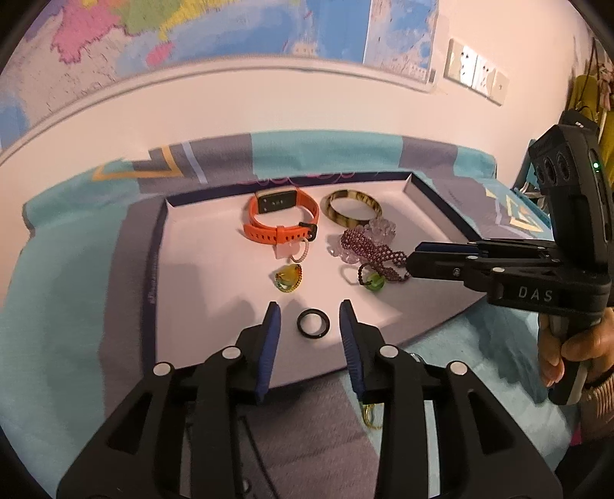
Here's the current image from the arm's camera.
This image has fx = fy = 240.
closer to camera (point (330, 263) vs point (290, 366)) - Point (290, 366)
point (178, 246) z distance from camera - 191mm
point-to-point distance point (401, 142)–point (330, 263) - 292mm
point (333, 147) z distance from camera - 327mm
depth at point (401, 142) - 359mm
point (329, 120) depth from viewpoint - 316mm
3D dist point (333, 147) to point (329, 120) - 43mm
